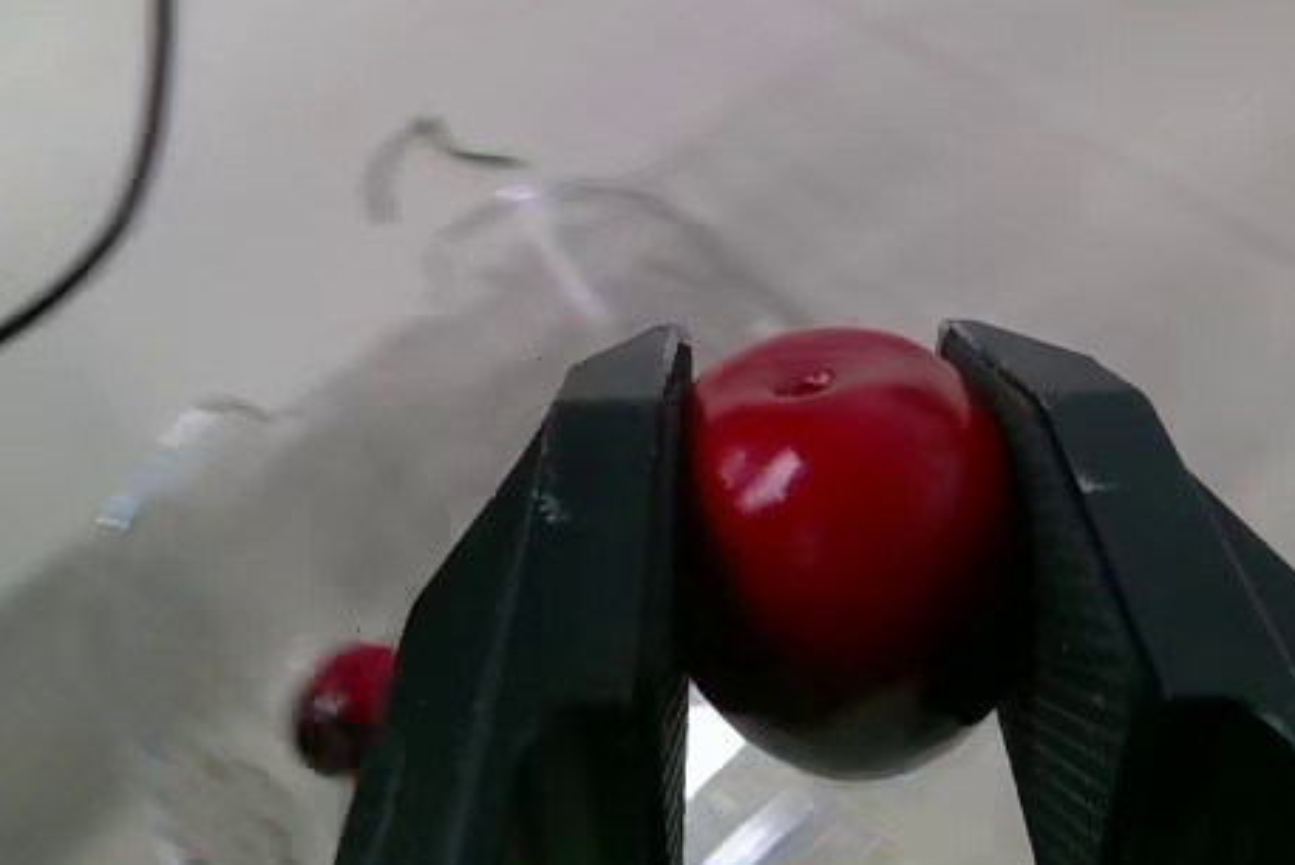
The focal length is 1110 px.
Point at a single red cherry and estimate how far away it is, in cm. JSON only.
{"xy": [843, 528], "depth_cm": 7.1}
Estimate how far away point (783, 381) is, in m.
0.081
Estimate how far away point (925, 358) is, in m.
0.084
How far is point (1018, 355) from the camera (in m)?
0.085
